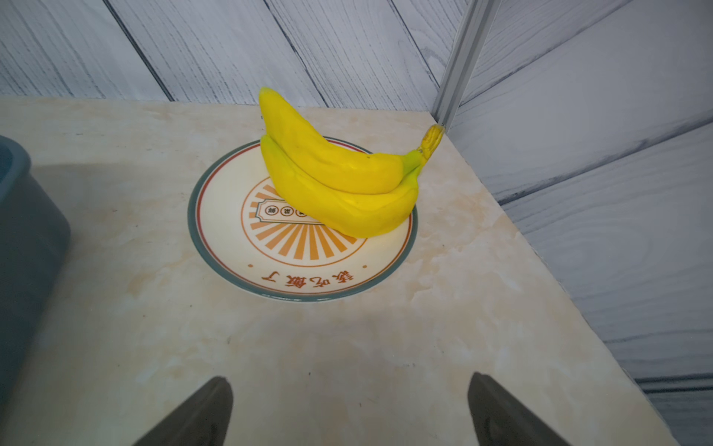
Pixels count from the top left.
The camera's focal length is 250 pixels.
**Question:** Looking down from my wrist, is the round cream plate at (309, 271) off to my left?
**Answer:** yep

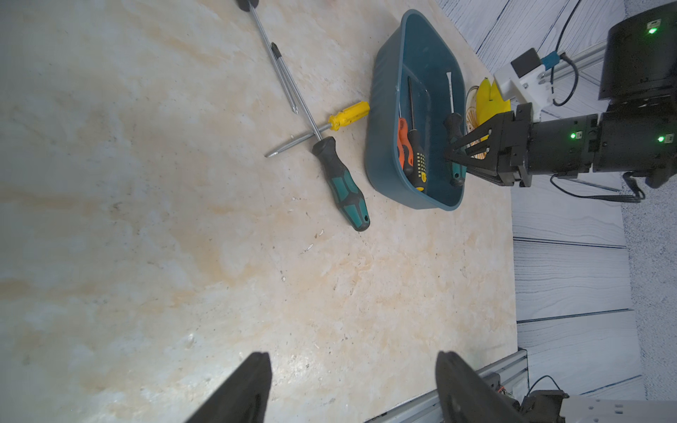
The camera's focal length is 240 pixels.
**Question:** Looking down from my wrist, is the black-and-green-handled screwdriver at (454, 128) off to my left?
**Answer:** nope

